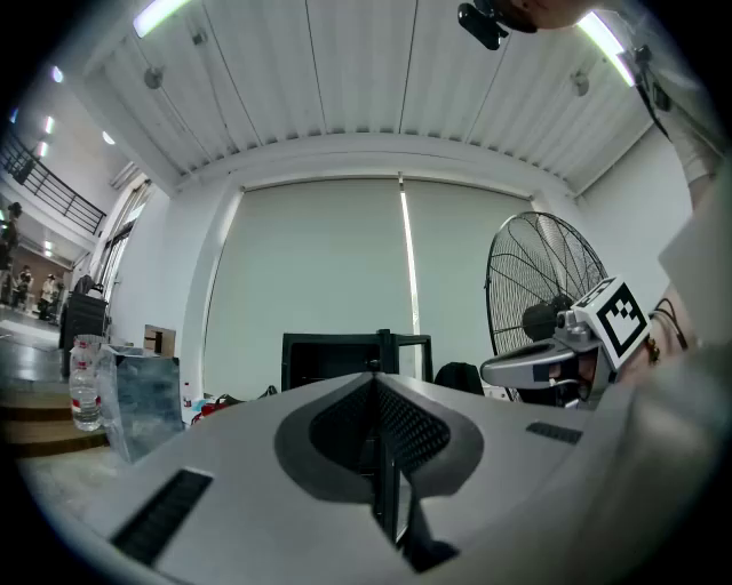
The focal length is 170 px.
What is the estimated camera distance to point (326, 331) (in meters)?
1.189

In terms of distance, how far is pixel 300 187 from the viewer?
62.99 inches

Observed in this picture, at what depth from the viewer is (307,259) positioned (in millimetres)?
1351

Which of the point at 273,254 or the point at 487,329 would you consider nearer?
the point at 487,329

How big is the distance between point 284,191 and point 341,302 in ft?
4.560

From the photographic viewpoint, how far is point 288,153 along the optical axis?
143.8 centimetres

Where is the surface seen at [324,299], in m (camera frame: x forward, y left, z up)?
(1.257, 0.325, -0.063)

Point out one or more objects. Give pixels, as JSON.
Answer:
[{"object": "fridge", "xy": [343, 357]}]

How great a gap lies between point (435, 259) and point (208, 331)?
202.9cm

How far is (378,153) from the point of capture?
148.5 cm

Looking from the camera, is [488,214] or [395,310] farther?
[488,214]

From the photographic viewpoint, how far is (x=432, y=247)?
1398mm

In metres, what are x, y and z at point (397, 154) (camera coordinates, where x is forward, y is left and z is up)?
(1.495, -0.301, 1.410)

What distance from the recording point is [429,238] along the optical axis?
1423 millimetres

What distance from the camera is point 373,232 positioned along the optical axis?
4.687 feet

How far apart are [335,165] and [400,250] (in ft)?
3.815

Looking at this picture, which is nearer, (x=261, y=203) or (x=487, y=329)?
(x=487, y=329)

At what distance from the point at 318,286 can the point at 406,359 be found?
846 millimetres
